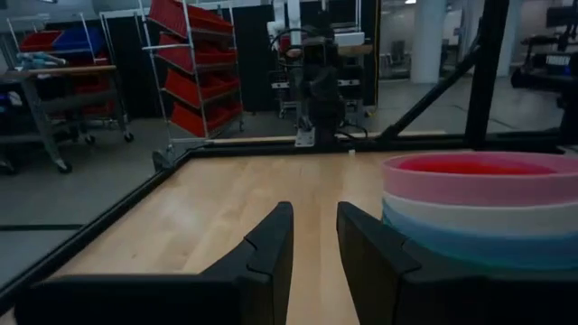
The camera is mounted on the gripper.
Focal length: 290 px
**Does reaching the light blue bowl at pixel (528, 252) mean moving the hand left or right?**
right

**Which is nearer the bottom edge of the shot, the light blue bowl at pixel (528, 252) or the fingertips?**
the light blue bowl at pixel (528, 252)

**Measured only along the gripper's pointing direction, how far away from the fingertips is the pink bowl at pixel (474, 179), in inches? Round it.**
roughly 3 inches

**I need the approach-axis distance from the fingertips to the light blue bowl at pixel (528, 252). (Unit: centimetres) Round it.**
roughly 6 centimetres

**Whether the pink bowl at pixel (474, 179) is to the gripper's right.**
yes

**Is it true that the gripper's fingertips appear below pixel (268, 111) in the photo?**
yes

